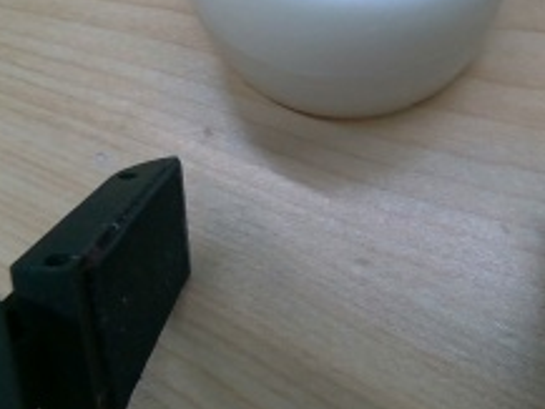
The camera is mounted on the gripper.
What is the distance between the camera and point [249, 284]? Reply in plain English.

Point [249, 284] lies at roughly 10.6 centimeters from the camera.

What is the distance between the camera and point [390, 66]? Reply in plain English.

Point [390, 66] lies at roughly 9.4 centimeters from the camera.

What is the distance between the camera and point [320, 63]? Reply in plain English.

Point [320, 63] lies at roughly 9.6 centimeters from the camera.

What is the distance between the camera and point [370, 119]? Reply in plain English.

Point [370, 119] lies at roughly 11.7 centimeters from the camera.

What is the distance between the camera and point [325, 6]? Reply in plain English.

Point [325, 6] lies at roughly 8.8 centimeters from the camera.

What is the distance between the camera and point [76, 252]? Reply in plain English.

Point [76, 252] lies at roughly 6.6 centimeters from the camera.

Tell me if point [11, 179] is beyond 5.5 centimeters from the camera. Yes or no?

yes

